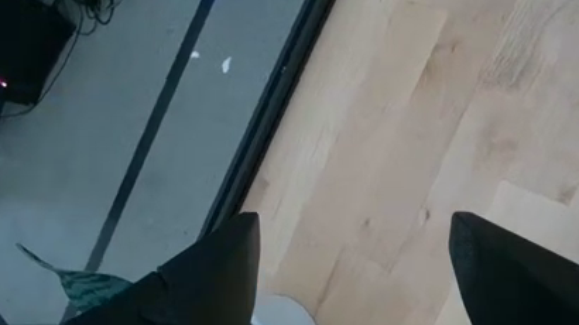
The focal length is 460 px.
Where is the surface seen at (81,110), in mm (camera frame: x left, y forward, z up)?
(936, 2111, 233)

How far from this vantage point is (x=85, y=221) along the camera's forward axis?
1981 mm

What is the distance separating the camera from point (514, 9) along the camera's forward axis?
13.67 inches

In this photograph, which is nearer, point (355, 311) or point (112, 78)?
point (355, 311)

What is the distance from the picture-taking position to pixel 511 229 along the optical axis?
32.3 cm

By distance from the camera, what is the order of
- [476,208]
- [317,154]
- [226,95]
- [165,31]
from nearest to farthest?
[476,208] < [317,154] < [226,95] < [165,31]

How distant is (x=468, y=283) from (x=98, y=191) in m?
2.049

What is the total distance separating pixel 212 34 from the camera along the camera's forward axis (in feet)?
5.620

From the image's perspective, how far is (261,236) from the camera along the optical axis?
17.23 inches

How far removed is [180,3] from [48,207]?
1103mm

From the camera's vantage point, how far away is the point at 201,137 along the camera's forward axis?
5.484ft

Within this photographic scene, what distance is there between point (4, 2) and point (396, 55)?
2194 mm

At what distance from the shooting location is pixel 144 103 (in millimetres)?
1875

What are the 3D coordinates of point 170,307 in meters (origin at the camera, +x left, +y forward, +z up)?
(0.016, 0.064, -0.020)

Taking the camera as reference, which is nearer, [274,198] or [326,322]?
[326,322]

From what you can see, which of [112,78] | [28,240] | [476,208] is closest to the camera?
[476,208]

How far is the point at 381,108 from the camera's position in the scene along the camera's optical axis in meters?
0.394

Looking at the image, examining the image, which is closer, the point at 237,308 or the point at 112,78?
the point at 237,308

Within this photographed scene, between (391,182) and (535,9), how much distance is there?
176mm

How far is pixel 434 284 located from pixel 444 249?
28 millimetres

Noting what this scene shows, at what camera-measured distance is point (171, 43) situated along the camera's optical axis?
1837mm

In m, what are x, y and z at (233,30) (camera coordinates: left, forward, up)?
(0.199, 1.657, 0.476)

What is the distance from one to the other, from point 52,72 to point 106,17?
436 mm
